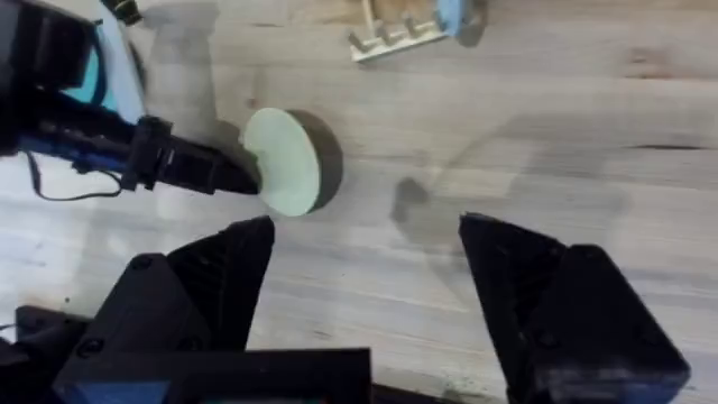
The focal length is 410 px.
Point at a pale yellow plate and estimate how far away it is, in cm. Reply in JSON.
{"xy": [277, 141], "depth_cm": 43.7}
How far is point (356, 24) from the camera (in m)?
0.416
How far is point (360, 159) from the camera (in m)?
0.428
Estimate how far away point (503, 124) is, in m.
0.390
